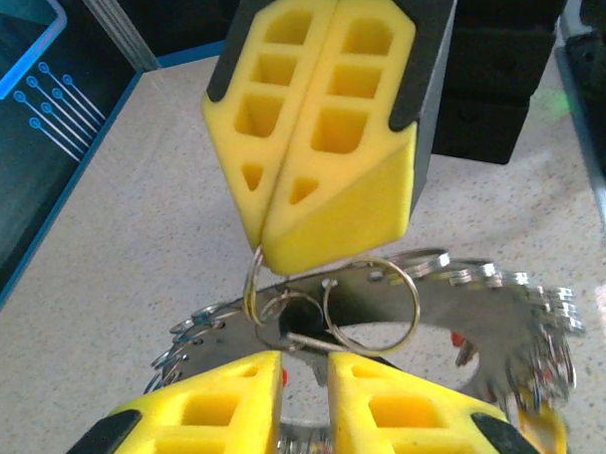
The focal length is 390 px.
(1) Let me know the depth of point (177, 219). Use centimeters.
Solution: 51 centimeters
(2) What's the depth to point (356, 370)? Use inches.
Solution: 3 inches
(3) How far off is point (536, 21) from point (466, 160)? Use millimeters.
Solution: 325 millimeters
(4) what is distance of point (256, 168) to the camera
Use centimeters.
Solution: 8 centimeters
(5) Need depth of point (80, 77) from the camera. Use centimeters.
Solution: 70 centimeters
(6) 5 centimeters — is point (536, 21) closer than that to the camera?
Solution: nope
